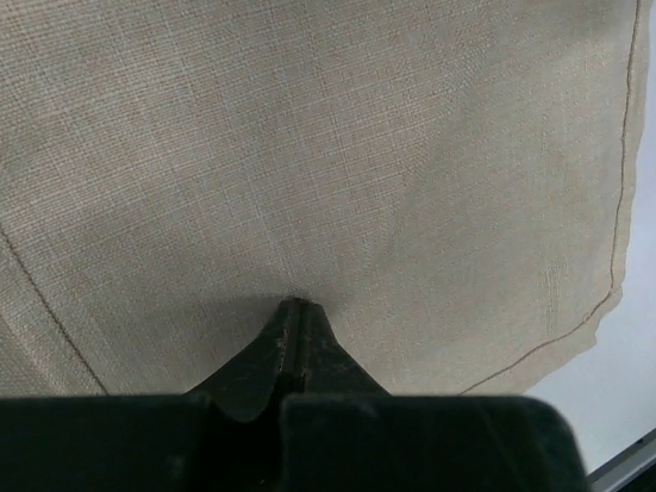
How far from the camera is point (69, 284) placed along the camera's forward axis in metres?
0.119

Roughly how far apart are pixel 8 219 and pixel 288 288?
3.08 inches

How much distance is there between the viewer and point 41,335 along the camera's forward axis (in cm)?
12.0

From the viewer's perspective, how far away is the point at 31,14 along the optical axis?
0.317ft

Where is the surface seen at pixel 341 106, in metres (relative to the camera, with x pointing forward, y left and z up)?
(0.135, -0.004, 0.040)

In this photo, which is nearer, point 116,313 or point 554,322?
point 116,313

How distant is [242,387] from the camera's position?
79 mm

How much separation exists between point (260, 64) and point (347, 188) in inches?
1.77

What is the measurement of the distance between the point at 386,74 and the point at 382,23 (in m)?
0.014

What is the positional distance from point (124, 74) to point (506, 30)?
118 mm

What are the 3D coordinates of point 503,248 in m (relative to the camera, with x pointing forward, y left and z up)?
(0.190, -0.071, -0.001)

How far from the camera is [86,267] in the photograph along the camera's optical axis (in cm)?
11.9

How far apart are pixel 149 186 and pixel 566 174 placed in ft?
0.523

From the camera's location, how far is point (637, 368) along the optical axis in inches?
11.25

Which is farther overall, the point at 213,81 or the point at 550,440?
the point at 213,81

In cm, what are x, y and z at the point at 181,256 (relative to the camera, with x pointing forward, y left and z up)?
(13.0, 4.1, -0.3)

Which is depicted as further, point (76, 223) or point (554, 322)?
point (554, 322)

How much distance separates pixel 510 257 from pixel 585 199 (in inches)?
1.72

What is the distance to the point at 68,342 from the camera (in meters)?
0.124

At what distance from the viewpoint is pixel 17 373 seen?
12.1 cm

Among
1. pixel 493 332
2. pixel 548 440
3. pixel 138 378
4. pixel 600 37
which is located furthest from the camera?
pixel 493 332

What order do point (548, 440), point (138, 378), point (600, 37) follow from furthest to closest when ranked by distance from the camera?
1. point (600, 37)
2. point (138, 378)
3. point (548, 440)

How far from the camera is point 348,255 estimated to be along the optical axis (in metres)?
0.156
